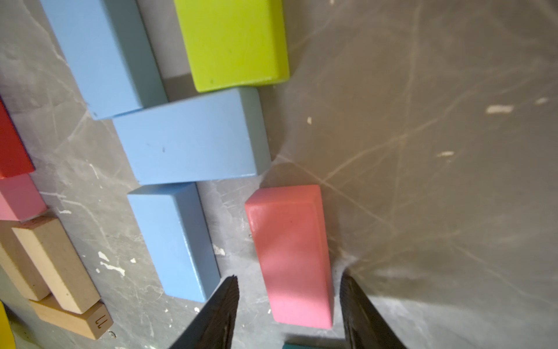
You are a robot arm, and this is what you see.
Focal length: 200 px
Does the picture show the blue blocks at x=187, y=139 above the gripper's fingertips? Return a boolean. True.
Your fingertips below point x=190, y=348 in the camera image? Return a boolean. False.
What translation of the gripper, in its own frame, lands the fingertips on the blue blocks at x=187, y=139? You'd move 3.8 centimeters left, 6.6 centimeters up and 1.0 centimeters forward.
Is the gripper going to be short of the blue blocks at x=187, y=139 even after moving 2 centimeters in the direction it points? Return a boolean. False
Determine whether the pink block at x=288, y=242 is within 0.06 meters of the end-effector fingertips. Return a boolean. True
